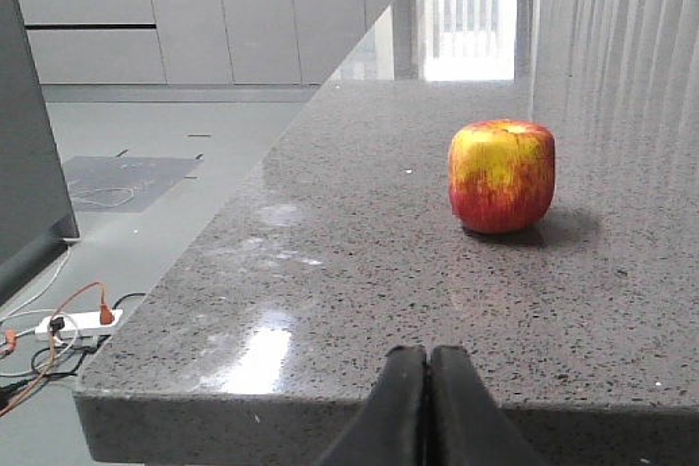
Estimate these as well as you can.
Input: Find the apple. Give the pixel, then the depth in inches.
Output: [502, 176], 15.4 in
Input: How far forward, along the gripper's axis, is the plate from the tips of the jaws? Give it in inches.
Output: I'd need a view that shows the plate, and this one doesn't.
